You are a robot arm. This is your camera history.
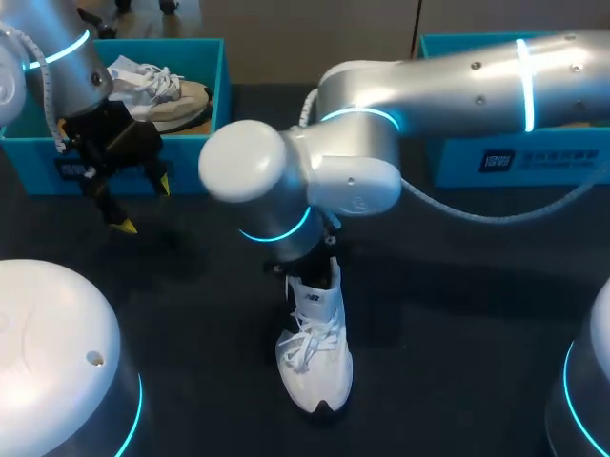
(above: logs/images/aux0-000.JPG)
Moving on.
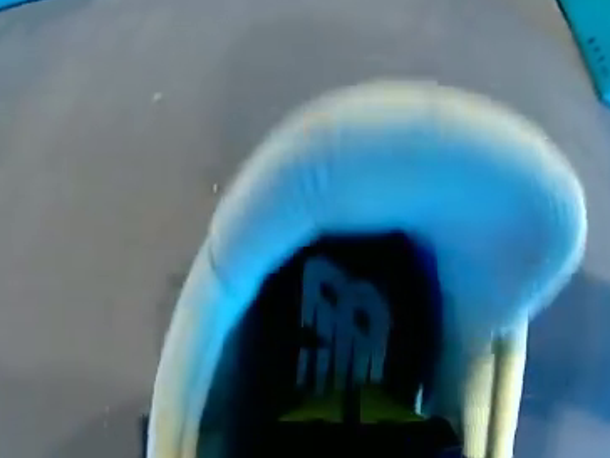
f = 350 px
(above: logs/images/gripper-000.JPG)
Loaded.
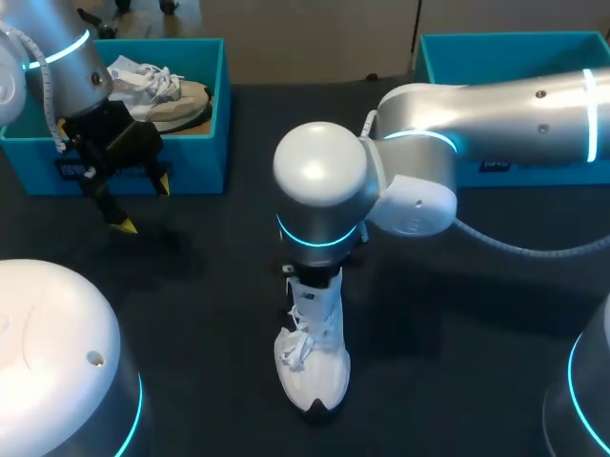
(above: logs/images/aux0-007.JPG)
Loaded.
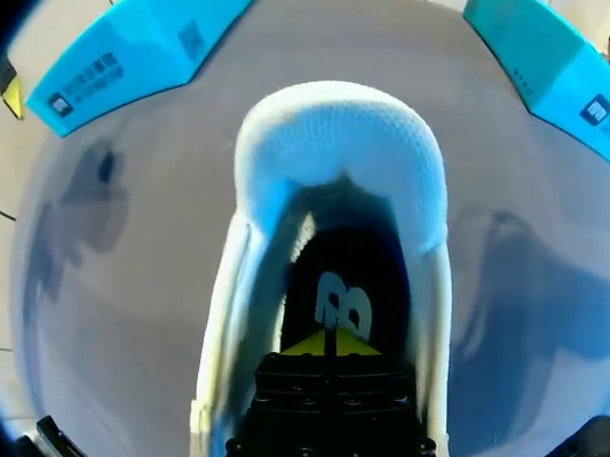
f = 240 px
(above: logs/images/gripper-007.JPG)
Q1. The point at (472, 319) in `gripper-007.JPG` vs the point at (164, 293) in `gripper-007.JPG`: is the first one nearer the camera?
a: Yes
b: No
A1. a

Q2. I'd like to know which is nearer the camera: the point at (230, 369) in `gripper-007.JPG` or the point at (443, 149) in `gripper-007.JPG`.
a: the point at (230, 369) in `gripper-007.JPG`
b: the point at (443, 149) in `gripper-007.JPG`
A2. a

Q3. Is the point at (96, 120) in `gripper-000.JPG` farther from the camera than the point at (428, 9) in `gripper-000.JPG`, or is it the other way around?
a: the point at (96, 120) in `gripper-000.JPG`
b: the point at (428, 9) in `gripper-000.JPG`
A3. b

